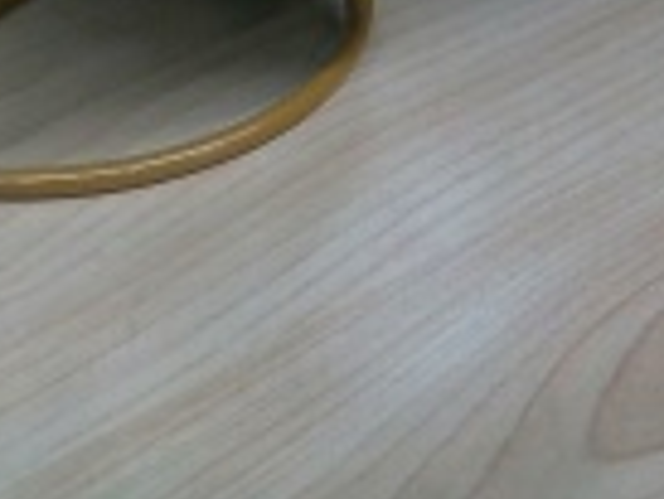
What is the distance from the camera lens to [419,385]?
0.573 ft

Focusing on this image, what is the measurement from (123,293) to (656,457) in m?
0.089

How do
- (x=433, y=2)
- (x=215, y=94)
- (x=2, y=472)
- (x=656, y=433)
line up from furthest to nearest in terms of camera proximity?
(x=433, y=2)
(x=215, y=94)
(x=656, y=433)
(x=2, y=472)

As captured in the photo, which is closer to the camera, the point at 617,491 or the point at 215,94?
the point at 617,491

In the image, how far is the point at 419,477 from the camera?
0.162 meters

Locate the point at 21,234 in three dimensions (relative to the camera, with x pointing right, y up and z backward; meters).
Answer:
(-0.057, 0.003, -0.188)

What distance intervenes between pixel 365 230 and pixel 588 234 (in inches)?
1.64

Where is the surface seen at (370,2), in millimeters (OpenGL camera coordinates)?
(8, 58, -250)

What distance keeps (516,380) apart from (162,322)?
59 mm

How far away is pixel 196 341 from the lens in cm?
17.5

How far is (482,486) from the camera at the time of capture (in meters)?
0.163

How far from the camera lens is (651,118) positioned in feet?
0.770

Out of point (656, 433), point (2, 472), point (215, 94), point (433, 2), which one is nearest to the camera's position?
point (2, 472)

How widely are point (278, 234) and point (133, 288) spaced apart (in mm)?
30

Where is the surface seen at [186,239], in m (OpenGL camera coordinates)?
(-0.027, 0.002, -0.192)

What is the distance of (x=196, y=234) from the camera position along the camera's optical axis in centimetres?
19.3

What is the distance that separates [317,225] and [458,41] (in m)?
0.074

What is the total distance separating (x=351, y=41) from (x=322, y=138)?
32mm

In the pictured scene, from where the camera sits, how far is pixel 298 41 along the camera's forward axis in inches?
9.52

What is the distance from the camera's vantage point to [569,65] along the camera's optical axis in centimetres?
24.6

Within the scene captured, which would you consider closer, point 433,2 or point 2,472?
point 2,472

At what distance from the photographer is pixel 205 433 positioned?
16.2 centimetres

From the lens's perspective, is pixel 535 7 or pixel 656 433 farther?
pixel 535 7
